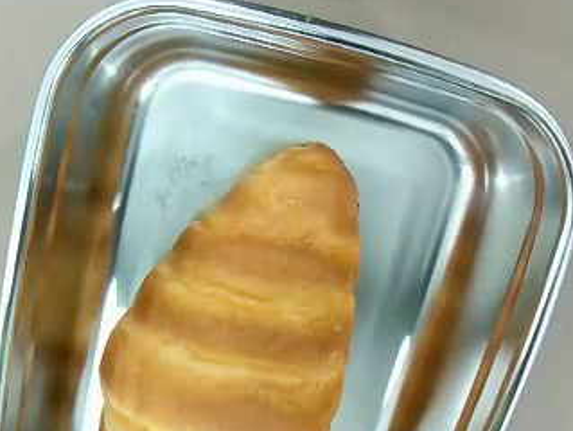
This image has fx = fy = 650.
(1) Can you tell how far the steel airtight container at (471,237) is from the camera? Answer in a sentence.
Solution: Seen from the camera, the steel airtight container at (471,237) lies at a depth of 7.3in.
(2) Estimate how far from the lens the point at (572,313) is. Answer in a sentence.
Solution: From the viewpoint of this photo, the point at (572,313) is 8.1in away.
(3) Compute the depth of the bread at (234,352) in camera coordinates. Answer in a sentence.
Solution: Seen from the camera, the bread at (234,352) lies at a depth of 6.5in.
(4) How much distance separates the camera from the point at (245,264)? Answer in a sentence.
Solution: The distance from the camera to the point at (245,264) is 6.6in.
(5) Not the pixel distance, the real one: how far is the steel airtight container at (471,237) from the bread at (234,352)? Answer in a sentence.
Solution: The actual distance between the steel airtight container at (471,237) and the bread at (234,352) is close to 3.0in.
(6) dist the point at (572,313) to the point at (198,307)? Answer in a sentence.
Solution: Measured point to point, the point at (572,313) and the point at (198,307) are 5.0in apart.
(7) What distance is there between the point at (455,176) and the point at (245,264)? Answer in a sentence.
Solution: The actual distance between the point at (455,176) and the point at (245,264) is close to 2.7in.
